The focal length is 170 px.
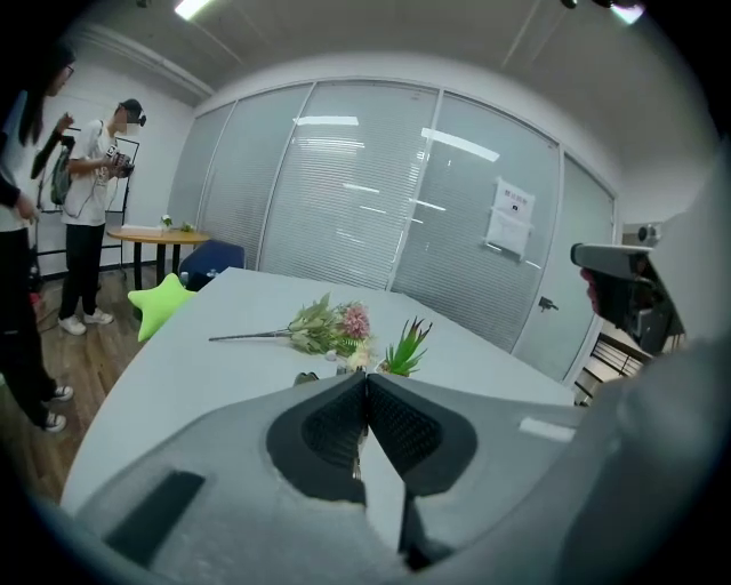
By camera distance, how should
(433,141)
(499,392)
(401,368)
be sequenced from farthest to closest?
(433,141), (499,392), (401,368)

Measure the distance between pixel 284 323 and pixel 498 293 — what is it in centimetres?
131.9

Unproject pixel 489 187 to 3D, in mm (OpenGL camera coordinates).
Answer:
(860, 697, -942)

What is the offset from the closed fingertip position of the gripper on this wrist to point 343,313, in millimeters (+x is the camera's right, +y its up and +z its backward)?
(-52, 2, -235)

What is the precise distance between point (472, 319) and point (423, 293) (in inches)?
16.43

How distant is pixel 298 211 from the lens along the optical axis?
47.28 inches

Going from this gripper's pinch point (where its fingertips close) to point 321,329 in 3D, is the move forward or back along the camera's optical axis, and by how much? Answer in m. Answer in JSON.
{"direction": "forward", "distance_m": 0.223}

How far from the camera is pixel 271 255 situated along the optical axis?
51.23 inches

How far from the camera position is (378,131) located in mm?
997

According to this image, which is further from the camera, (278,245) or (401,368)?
(278,245)

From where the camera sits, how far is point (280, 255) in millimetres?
1287

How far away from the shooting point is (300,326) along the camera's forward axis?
1.067 ft

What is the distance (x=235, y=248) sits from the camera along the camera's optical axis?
2.812 ft

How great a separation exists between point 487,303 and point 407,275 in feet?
2.022

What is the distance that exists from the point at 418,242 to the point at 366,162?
678 mm

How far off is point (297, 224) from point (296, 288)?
77.6 centimetres

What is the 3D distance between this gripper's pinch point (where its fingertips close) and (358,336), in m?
0.229

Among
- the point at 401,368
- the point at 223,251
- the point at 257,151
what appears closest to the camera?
the point at 401,368

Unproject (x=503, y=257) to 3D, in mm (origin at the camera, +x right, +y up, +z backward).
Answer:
(961, 215, -1006)

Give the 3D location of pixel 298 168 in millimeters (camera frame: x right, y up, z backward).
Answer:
(-518, 938, -1140)

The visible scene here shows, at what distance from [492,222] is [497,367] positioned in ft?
3.251

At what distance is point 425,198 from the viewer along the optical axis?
104.0 cm

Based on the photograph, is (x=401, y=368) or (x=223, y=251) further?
(x=223, y=251)

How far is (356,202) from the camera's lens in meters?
1.119

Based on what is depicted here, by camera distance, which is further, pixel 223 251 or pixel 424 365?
pixel 223 251

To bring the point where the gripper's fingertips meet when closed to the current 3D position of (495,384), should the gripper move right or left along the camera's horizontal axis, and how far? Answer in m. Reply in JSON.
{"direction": "right", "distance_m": 0.335}

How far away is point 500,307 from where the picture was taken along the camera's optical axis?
3.478ft
